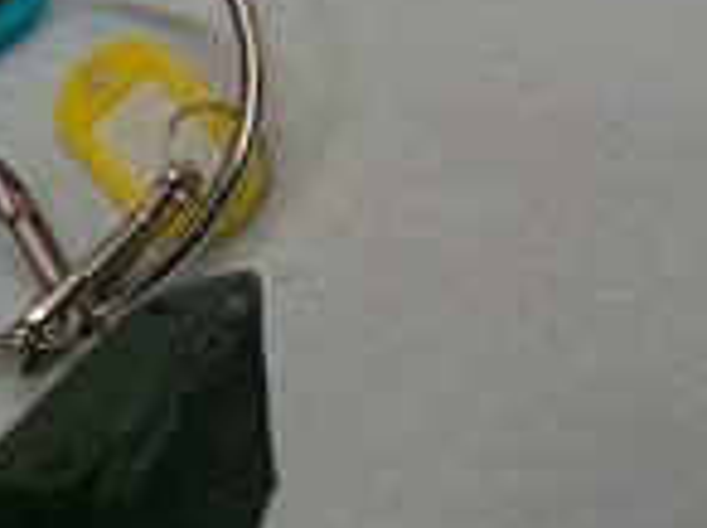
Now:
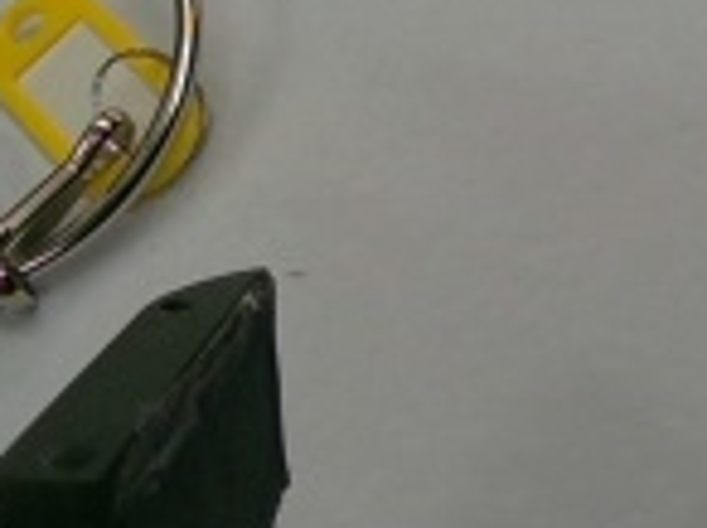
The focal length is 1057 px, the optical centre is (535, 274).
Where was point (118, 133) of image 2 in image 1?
[186, 183]
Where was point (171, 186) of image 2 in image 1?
[236, 234]
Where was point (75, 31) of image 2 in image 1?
[143, 84]
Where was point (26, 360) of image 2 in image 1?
hidden
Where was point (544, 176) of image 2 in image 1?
[594, 224]
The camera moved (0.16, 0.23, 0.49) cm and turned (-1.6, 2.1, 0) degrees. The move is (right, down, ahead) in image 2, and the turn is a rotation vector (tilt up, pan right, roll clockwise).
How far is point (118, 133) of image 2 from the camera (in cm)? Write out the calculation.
Same point in image 1: (186, 183)
Lens distortion: small
With the camera's turn undone = (186, 183) rotated by (1.6, -2.1, 0) degrees = (141, 152)
Shift in x = 141 - 118 = 23 px
Pixels from centre = 141 - 535 = -394 px
Depth = (focal length * move right - pixels from centre * move ahead) / shift = (1057 * 0.16 - (-394) * 0.49) / 23 = (169.12 - (-193.06)) / 23 = 362.18 / 23 = 15.7 cm
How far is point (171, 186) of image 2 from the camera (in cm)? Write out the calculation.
Same point in image 1: (236, 234)
Lens distortion: small
With the camera's turn undone = (236, 234) rotated by (1.6, -2.1, 0) degrees = (193, 204)
Shift in x = 193 - 171 = 22 px
Pixels from centre = 193 - 535 = -342 px
Depth = (focal length * move right - pixels from centre * move ahead) / shift = (1057 * 0.16 - (-342) * 0.49) / 22 = (169.12 - (-167.58)) / 22 = 336.7 / 22 = 15.3 cm
